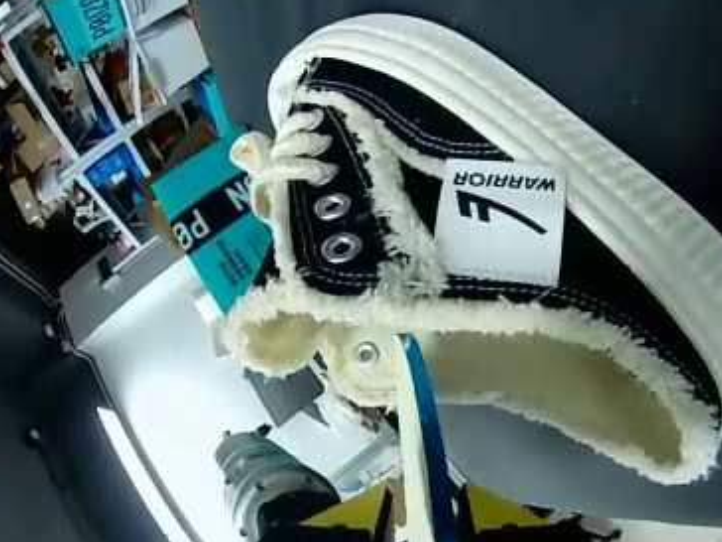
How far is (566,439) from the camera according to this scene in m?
0.25

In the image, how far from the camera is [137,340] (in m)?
2.82

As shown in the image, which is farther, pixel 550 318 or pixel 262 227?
pixel 262 227

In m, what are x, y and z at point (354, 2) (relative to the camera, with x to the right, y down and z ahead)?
(-0.008, -0.139, 0.184)

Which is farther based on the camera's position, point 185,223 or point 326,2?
point 185,223

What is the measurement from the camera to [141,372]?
2.74 m

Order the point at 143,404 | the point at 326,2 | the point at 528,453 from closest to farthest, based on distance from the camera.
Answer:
the point at 326,2 < the point at 528,453 < the point at 143,404

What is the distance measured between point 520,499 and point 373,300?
1.533ft

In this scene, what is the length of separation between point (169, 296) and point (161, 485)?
138.1cm

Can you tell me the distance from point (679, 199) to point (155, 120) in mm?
2838

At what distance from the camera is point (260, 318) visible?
4.71 inches

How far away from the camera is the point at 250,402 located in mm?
2686

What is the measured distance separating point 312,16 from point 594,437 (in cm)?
26.6

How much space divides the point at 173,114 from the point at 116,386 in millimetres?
1969

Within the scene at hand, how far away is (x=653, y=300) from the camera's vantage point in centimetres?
8.8

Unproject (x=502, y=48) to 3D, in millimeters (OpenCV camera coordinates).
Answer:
(48, -82, 130)

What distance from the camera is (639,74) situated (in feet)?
0.29

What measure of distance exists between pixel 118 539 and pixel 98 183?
92.00 inches

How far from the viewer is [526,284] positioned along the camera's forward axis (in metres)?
0.10

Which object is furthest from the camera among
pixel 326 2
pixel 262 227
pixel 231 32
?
pixel 262 227

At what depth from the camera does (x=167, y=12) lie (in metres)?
1.13

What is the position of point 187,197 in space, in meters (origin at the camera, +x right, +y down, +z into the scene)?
(-0.210, -0.092, 0.468)
